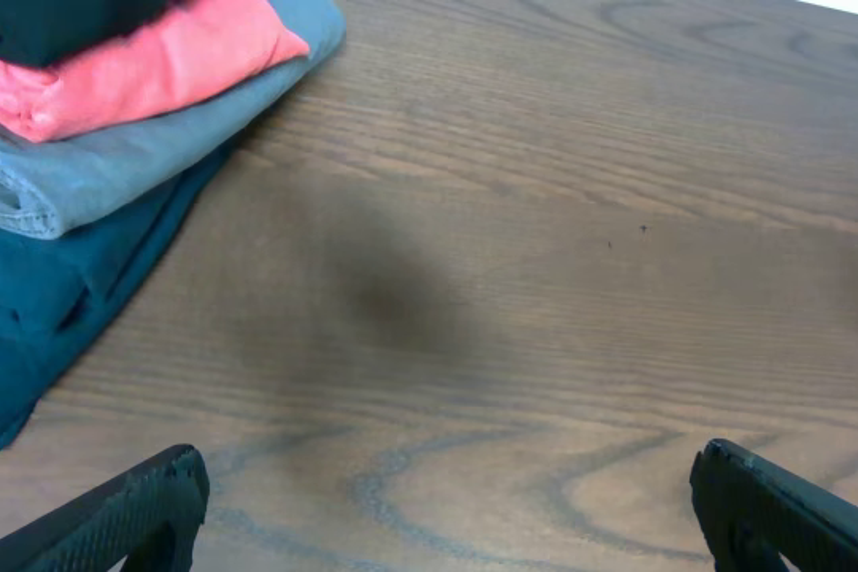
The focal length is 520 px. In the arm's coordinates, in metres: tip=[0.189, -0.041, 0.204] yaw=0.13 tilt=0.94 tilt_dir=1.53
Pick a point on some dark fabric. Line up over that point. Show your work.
Dark fabric: at (29, 32)
Where the gripper would land: (356, 519)
Error right in the picture: about -0.159 m
Error up in the picture: about 0.172 m
Picture right, in the arm's axes = (cos(yaw), sin(yaw)) = (cos(0.13), sin(0.13)) = (0.992, 0.130)
Picture up, in the arm's axes = (-sin(yaw), cos(yaw)) = (-0.130, 0.992)
Move = error right * picture right + error up * picture up = -0.159 * (0.992, 0.130) + 0.172 * (-0.130, 0.992) = (-0.180, 0.150) m
New position = tip + move = (0.189, -0.041) + (-0.180, 0.150) = (0.009, 0.109) m
Distance to move = sqrt((-0.180)^2 + 0.150^2) = 0.234 m
Lined up before the move (within 0.02 m)? 0.234 >= 0.02, so no
